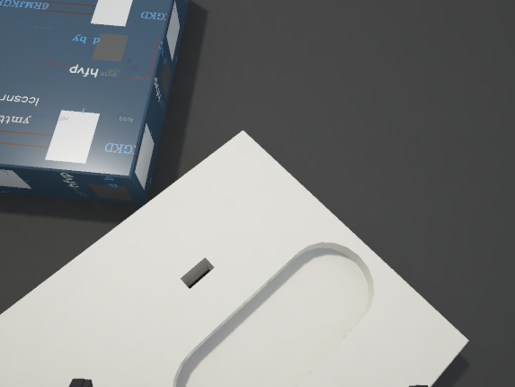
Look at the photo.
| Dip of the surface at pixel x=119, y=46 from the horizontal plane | 0 degrees |
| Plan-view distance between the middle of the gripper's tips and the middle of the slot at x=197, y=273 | 4.9 cm |
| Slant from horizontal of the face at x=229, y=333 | 0 degrees |
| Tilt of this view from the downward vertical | 26 degrees |
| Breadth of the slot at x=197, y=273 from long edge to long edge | 0.6 cm |
